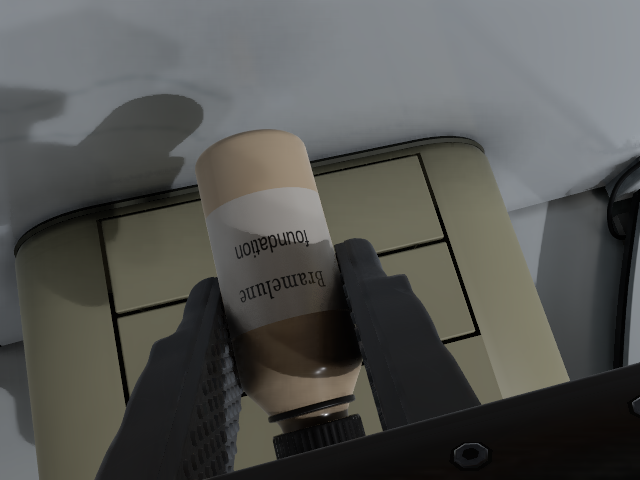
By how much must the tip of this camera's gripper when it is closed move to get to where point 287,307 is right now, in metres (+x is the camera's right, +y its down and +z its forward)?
(0.001, 0.000, -0.037)

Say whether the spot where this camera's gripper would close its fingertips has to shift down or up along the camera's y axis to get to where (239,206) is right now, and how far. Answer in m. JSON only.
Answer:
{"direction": "up", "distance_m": 0.026}

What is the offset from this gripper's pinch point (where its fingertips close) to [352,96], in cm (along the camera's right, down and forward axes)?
(2.2, -7.4, 4.8)

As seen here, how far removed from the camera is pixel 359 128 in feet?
0.86

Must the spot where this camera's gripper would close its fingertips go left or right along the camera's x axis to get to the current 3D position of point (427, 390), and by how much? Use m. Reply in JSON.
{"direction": "right", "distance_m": 0.027}

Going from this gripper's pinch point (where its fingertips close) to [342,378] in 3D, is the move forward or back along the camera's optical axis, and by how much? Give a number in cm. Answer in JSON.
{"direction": "back", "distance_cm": 3.6}

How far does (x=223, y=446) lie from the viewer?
12.6cm

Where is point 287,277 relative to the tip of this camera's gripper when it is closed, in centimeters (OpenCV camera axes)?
(0.1, -0.7, -3.5)

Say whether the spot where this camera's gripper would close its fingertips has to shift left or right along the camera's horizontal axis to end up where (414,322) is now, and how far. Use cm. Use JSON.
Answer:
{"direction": "right", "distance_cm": 2.9}

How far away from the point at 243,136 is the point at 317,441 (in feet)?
0.27

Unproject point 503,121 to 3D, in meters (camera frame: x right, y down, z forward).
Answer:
(0.092, -0.060, 0.296)

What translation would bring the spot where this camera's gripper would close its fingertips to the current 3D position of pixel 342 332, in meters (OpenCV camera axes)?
(0.015, 0.007, -0.033)

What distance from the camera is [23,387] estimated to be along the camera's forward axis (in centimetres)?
46.6

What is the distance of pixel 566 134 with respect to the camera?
337 mm

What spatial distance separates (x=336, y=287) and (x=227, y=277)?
0.03 meters

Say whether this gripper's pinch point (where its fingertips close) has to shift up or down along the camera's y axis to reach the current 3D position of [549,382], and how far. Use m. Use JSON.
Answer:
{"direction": "down", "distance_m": 0.047}

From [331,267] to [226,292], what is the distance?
2.9 cm

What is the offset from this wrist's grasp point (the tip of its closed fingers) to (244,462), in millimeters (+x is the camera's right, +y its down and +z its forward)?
(-21, 73, 52)

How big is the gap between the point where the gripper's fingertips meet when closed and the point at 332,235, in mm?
86

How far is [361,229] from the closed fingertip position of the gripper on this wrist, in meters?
0.09
